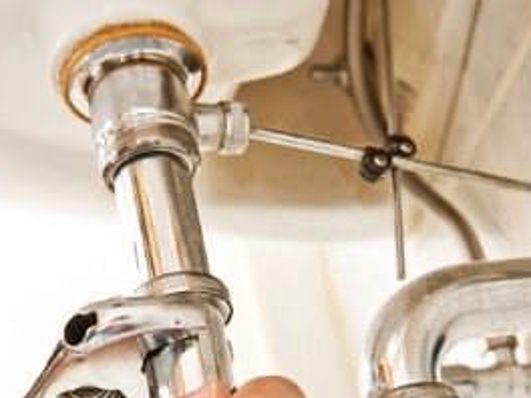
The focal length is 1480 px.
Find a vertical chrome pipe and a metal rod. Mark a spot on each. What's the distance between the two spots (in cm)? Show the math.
Vertical chrome pipe: at (159, 193), depth ≈ 55.7 cm
Metal rod: at (395, 159), depth ≈ 66.6 cm
Gap in the image plane ≈ 10.7 cm
Depth gap = 66.6 − 55.7 = 10.9 cm
Distance = √(gap in the image plane² + depth gap²) = √(10.7² + 10.9²) = 15.3 cm
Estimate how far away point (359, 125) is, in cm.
77.4
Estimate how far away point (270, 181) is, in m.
0.746
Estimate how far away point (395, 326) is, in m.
0.549
